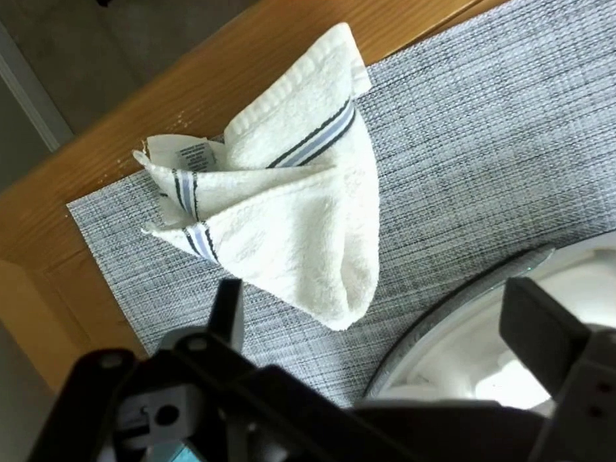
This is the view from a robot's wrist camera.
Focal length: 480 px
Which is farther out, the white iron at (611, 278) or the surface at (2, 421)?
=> the surface at (2, 421)
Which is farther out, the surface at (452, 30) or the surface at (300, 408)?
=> the surface at (452, 30)
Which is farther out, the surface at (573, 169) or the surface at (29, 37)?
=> the surface at (29, 37)
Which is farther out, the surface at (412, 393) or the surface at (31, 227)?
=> the surface at (31, 227)
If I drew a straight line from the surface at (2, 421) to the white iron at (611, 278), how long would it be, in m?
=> approx. 0.759 metres
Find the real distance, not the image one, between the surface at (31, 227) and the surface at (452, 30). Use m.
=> approx. 0.395 metres
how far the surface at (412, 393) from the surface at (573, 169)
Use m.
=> approx. 0.197 metres
